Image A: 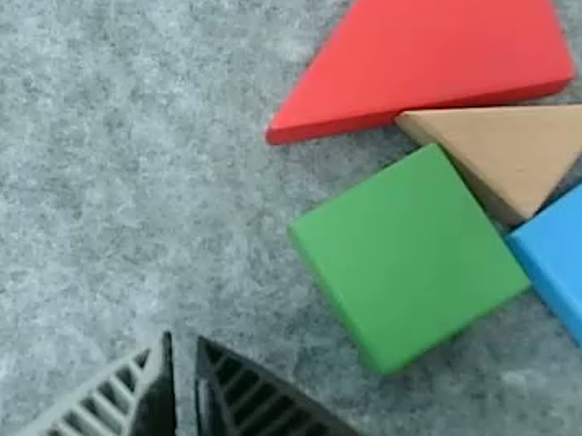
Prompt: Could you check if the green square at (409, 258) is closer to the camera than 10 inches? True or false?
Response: True.

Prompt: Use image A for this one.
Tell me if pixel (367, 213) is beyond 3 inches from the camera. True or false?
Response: True.

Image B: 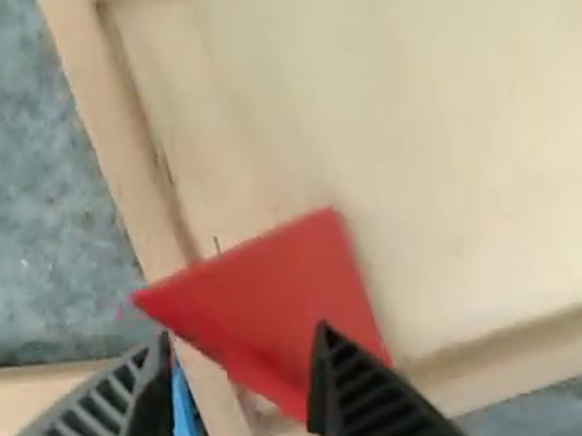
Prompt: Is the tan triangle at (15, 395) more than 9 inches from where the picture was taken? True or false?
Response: False.

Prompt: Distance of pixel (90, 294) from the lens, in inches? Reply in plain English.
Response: The camera's distance to pixel (90, 294) comes out to 6.5 inches.

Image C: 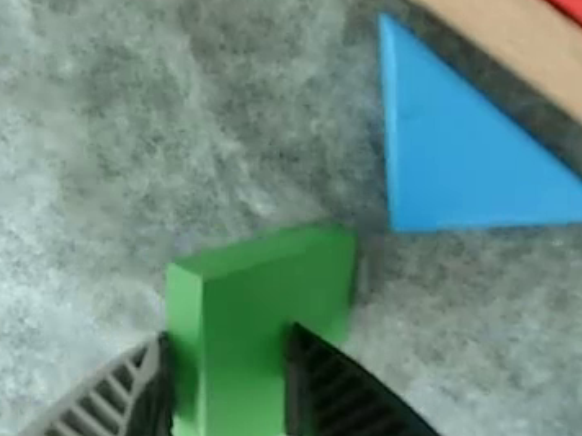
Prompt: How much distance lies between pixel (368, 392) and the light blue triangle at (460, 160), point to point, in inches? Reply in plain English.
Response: Pixel (368, 392) and the light blue triangle at (460, 160) sit about 1.6 inches from each other.

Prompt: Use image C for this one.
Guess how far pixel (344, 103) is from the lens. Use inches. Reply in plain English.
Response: Pixel (344, 103) appears at a camera distance of 5.0 inches.

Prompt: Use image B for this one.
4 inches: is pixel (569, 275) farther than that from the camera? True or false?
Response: True.

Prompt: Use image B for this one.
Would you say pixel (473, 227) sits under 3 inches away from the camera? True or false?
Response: False.

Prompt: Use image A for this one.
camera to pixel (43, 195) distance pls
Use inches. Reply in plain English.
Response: Pixel (43, 195) appears at a camera distance of 6.3 inches.

